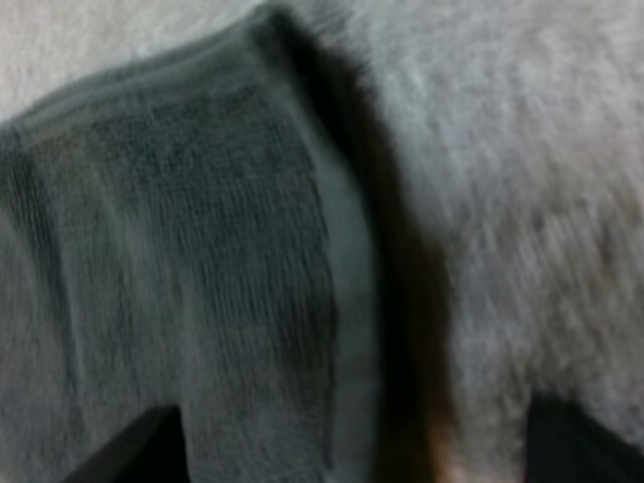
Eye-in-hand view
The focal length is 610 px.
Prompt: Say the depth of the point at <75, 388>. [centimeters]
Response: Approx. 19.3cm.

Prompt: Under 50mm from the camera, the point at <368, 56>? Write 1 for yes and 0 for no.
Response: 0

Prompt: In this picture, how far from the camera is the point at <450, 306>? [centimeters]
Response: Approx. 12.0cm.

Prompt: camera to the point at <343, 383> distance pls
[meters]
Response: Approx. 0.127m.

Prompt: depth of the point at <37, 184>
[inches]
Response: Approx. 7.4in.

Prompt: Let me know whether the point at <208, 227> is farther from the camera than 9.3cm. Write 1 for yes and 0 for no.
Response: 1

